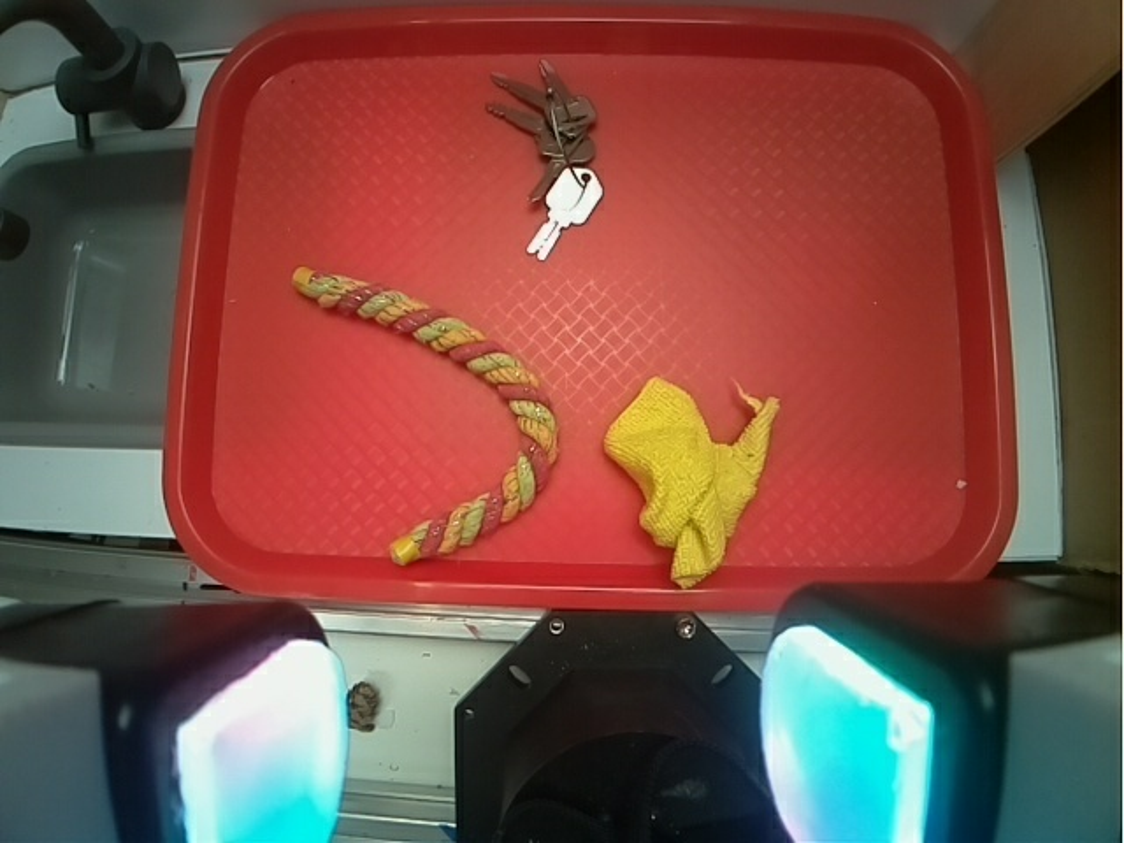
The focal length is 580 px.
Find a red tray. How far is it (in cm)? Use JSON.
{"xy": [843, 227], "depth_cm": 29.3}
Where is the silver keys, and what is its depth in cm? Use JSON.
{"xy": [554, 141], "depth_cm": 29.9}
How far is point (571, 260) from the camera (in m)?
0.29
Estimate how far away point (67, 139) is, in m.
0.33
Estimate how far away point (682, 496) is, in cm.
26.0
